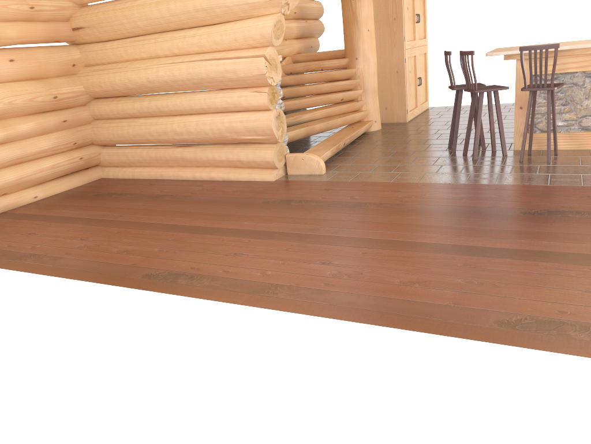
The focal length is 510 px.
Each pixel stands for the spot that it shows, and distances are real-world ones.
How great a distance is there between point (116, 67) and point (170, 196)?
2213 millimetres

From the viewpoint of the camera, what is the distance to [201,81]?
6536 millimetres

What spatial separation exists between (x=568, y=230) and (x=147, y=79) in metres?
5.36

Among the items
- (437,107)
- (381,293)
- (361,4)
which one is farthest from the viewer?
(437,107)

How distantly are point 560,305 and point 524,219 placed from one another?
1.49m

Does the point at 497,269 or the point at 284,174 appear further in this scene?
the point at 284,174

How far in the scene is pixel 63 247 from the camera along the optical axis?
4.99 metres

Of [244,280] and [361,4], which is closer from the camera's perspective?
[244,280]

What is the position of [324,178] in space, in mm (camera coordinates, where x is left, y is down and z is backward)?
(-357, -537, -6394)

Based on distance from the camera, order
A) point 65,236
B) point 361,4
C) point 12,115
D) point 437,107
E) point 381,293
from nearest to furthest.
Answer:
point 381,293
point 65,236
point 12,115
point 361,4
point 437,107

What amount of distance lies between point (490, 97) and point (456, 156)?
84cm

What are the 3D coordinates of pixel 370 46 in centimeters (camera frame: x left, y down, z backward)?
(-131, -305, -891)

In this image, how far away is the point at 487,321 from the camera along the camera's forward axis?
2.93 metres

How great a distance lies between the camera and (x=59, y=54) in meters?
7.18

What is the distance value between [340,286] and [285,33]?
6.62 m

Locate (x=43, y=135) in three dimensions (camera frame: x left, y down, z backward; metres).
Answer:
(3.48, -1.19, -7.07)

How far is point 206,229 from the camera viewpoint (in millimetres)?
5030

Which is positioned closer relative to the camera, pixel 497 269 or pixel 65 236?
pixel 497 269

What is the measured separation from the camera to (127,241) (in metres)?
4.92

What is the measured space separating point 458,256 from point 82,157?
232 inches

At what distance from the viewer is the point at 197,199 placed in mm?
6109

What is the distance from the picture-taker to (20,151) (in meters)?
6.72

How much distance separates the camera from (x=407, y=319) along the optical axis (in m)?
3.04
